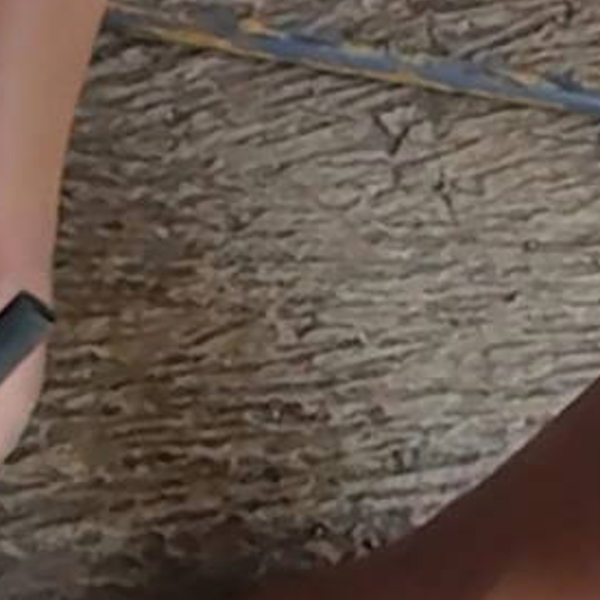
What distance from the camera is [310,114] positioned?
43.1 cm

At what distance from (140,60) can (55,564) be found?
0.177m

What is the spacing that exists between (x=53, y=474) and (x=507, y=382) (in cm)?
15.3

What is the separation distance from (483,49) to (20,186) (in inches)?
6.76

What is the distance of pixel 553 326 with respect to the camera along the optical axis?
0.412 m

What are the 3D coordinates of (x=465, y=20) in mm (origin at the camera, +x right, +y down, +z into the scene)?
(60, -101, 435)

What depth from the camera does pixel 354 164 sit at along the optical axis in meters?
0.427

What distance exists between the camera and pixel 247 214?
16.73 inches

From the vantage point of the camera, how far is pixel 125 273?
42.3cm

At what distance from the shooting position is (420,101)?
16.91 inches

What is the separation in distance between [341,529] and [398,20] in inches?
7.10

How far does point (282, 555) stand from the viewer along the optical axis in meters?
0.400

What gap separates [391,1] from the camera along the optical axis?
43.9 centimetres

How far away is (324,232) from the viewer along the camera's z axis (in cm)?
42.2

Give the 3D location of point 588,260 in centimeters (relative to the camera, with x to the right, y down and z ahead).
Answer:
(9.9, -1.4, 41.5)

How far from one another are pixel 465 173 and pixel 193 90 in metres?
0.102

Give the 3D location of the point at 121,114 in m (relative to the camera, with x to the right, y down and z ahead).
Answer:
(-0.064, -0.067, 0.436)

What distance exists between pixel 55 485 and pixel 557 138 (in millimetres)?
208
